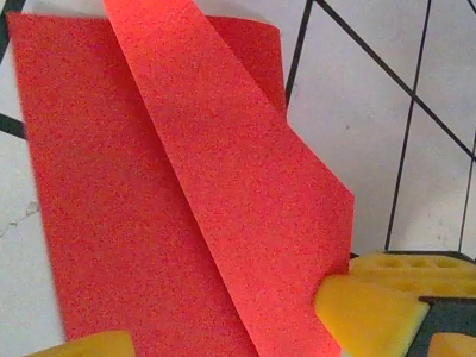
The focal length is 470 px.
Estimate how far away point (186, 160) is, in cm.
14.3
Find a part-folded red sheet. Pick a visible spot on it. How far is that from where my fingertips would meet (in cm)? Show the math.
Where the fingertips would meet: at (279, 355), depth ≈ 9.4 cm
Part-folded red sheet: at (196, 223), depth ≈ 15.0 cm
Forward = object depth - fingertip depth = 15.0 - 9.4 = 5.6 cm
Right of the fingertips ≈ -2.6 cm
Down from the fingertips ≈ -2.2 cm
Distance = sqrt(forward^2 + right^2 + down^2) = sqrt(5.6^2 + (-2.6)^2 + (-2.2)^2) = 6.6 cm
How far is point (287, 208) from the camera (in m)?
0.160
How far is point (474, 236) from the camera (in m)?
0.345
